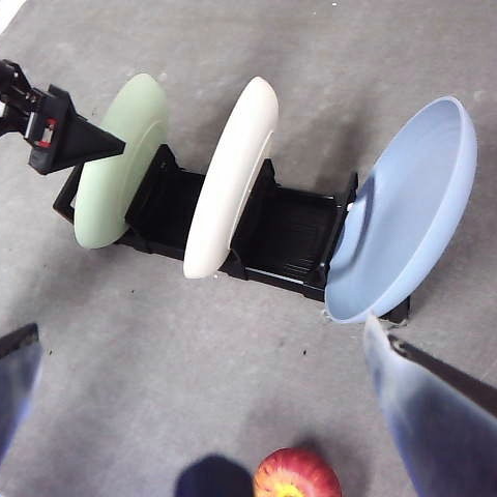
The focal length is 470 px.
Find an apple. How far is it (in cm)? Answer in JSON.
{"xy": [298, 473], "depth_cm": 35.8}
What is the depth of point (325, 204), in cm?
50.8
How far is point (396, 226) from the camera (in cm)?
41.5
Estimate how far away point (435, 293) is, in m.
0.442
